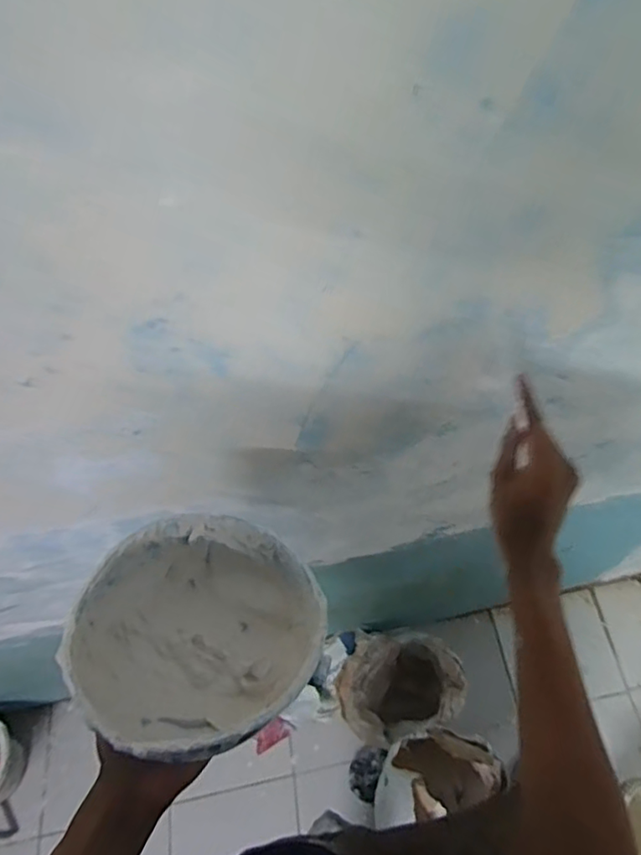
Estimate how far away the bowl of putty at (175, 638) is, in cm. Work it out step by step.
Edge pixels: (62, 638), (325, 638)
Physical size ≈ 22.1 cm
Apparent size = 325 - 62 = 263 px
Focal length ≈ 570 px
Depth = focal length × physical size / apparent size = 570 × 22.1 / 263 = 47.9 cm
